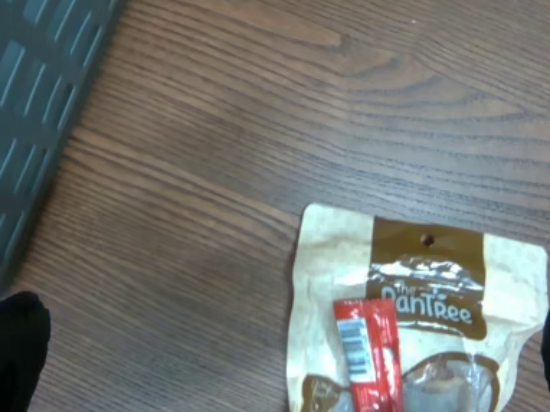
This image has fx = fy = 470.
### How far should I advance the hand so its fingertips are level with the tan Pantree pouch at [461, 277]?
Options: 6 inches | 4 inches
6 inches

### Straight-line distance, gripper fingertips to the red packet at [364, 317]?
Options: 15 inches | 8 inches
8 inches

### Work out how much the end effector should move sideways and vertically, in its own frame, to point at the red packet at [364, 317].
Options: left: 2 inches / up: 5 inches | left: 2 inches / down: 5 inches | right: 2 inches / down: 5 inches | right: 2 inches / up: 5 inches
right: 2 inches / down: 5 inches

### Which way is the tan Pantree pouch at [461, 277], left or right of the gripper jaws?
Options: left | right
right

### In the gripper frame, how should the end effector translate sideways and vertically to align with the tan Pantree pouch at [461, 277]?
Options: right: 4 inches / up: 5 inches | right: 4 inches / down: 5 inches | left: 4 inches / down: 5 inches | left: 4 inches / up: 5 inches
right: 4 inches / down: 5 inches

